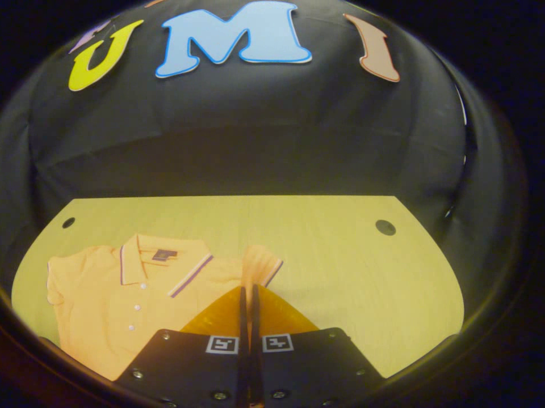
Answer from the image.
Say the depth of the point at column 101, row 225. In cm, please.
Answer: approximately 27.4 cm
As seen in the photo, which lies farther from the camera: the point at column 392, row 275 or the orange polo shirt at column 110, row 294?
Answer: the point at column 392, row 275
What depth does the camera see the pale wooden table at column 338, row 255 at? In cm, please.
Answer: approximately 27.9 cm
Looking from the camera, how much further away is the point at column 392, row 190 than the point at column 176, row 262? In cm, please.
Answer: approximately 26.1 cm
How much is the distance from the point at column 392, row 190 to the pale wooden table at column 338, row 255? In cm, please.
Answer: approximately 37.9 cm
Give the depth of the point at column 119, row 239 relative to the camera. In cm, please.
Answer: approximately 25.6 cm
